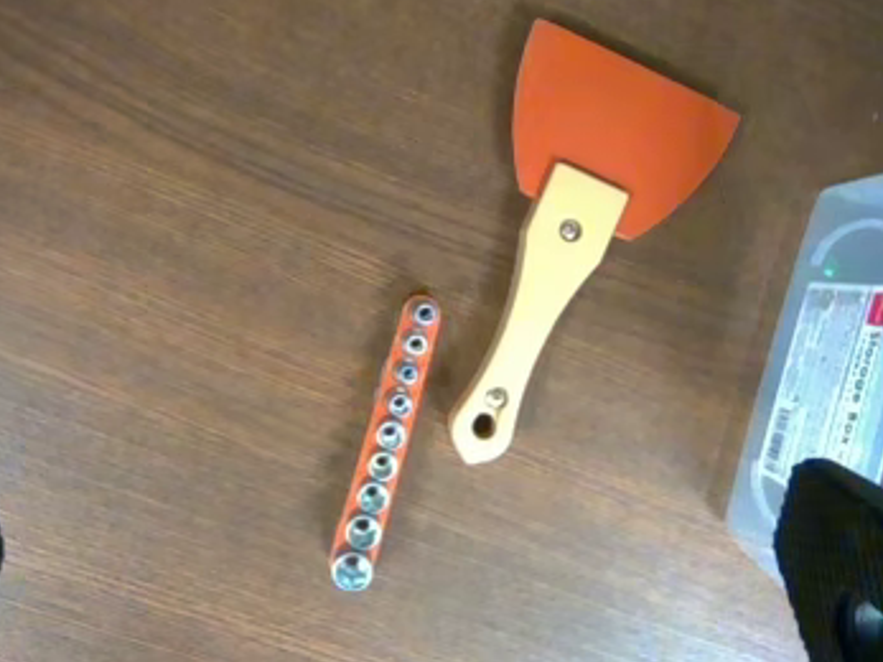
To approach the orange scraper from its side facing toward the gripper, should you come in from the right or left, in the camera's view?
=> Left
If the right side of the image is trimmed away right up to the gripper, is the wooden handle removed?
=> Yes
